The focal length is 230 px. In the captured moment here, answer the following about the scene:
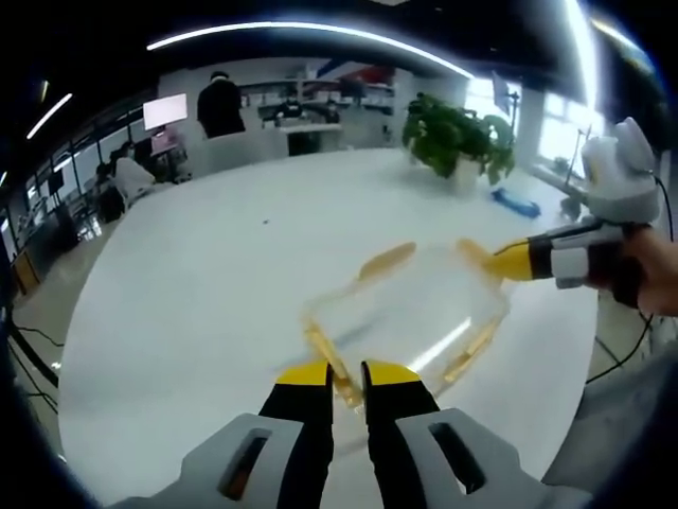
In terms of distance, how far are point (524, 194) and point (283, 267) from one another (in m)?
0.990

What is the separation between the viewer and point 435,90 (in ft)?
13.151

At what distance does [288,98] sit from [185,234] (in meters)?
4.039

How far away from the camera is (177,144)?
1.695 m

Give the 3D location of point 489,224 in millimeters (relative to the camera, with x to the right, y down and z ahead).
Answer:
(346, -76, 455)

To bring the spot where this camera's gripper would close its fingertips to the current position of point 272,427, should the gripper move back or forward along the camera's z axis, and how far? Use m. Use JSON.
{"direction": "back", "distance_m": 0.074}

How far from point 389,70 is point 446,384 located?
575.0 centimetres

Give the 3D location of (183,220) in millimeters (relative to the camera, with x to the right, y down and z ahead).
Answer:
(-410, -91, 461)

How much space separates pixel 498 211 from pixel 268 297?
2.022ft

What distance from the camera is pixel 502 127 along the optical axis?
49.7cm

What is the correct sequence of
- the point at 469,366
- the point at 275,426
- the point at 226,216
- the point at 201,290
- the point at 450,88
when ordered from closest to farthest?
the point at 275,426, the point at 469,366, the point at 201,290, the point at 226,216, the point at 450,88

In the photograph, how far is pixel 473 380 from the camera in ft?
0.577

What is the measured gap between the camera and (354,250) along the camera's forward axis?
35.5cm

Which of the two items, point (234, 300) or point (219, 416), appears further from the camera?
point (234, 300)

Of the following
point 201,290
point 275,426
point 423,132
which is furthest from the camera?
point 423,132

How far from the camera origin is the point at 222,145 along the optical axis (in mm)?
778

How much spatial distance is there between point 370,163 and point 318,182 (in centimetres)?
32.5

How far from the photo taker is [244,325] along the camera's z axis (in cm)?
23.3

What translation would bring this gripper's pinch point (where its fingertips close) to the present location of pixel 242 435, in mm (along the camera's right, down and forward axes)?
(-28, 2, -79)

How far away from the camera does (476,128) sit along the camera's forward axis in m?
0.484

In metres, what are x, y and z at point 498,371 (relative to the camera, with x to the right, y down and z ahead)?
(0.166, 0.125, 0.178)

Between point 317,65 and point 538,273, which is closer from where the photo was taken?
point 538,273

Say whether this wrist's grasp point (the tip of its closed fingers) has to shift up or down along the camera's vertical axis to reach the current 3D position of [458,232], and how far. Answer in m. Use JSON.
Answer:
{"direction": "up", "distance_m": 0.097}

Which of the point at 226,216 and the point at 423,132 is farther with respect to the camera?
the point at 423,132

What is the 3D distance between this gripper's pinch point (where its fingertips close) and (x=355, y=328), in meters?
0.094

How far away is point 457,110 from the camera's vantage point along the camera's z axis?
504mm

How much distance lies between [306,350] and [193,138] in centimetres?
399.5
